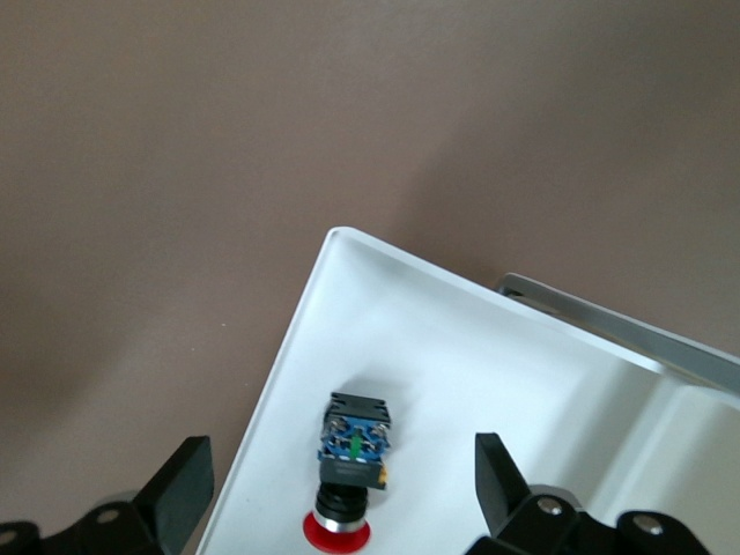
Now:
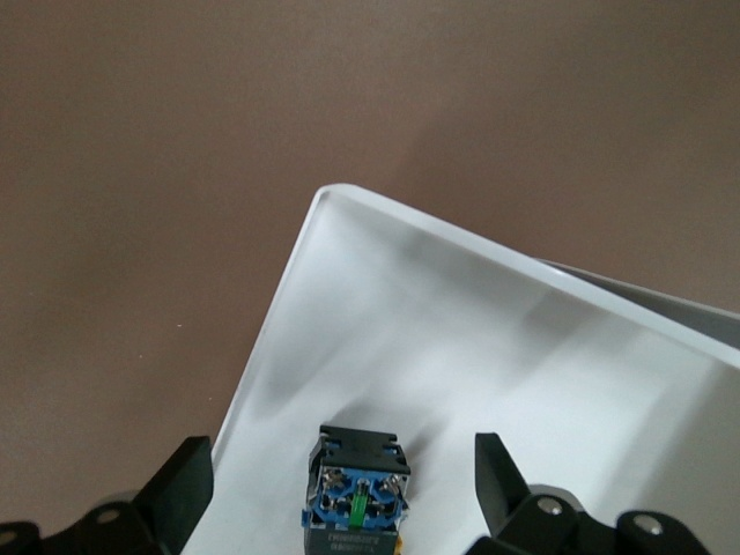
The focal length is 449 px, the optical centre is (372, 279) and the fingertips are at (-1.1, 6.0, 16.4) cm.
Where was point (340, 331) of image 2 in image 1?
[347, 330]
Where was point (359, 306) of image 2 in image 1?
[363, 313]
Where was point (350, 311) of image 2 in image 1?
[356, 316]
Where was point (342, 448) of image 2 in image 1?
[345, 406]
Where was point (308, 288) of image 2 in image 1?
[323, 299]
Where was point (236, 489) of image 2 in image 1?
[271, 438]
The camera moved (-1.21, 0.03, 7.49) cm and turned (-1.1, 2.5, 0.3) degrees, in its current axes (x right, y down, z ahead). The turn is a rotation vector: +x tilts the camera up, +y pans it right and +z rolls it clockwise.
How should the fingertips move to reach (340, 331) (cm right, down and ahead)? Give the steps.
Match in image 1: (347, 330)
Lens distortion: small
Corrected for the turn = (347, 330) rotated by (1.1, -2.5, -0.3) degrees = (328, 322)
Parallax in x = 328 - 340 = -12 px
Pixels from centre = 328 - 372 = -44 px
Depth = (focal length * move right - pixels from centre * move ahead) / parallax = (449 * (-1.21) - (-44) * 7.49) / (-12) = (-543.29 - (-329.56)) / (-12) = -213.73 / (-12) = 17.8 cm
Right of the camera = (x - centre x) * depth / focal length = (340 - 372) * 17.8 / 449 = -1.3 cm
Down from the camera = (y - centre y) * depth / focal length = (331 - 279) * 17.8 / 449 = 2.1 cm
From the fingertips = (right, down, depth) - fingertips = (-1.3, 2.1, 17.8) - (-1.1, 6.0, 16.4) = (-0.2, -3.9, 1.4) cm
Between the fingers? no
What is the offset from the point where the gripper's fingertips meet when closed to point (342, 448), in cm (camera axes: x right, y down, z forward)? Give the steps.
Match in image 1: (345, 406)
Lens distortion: small
Corrected for the turn = (345, 406) rotated by (1.1, -2.5, -0.3) degrees = (326, 397)
Parallax in y = 397 - 448 = -51 px
Pixels from centre = 397 - 279 = 118 px
Depth = (focal length * move down - pixels from centre * move ahead) / parallax = (449 * 0.03 - 118 * 7.49) / (-51) = (13.47 - 883.82) / (-51) = -870.35 / (-51) = 17.1 cm
Right of the camera = (x - centre x) * depth / focal length = (342 - 372) * 17.1 / 449 = -1.1 cm
Down from the camera = (y - centre y) * depth / focal length = (448 - 279) * 17.1 / 449 = 6.4 cm
From the fingertips = (right, down, depth) - fingertips = (-1.1, 6.4, 17.1) - (-1.1, 6.0, 16.4) = (0.0, 0.4, 0.7) cm
Between the fingers? maybe
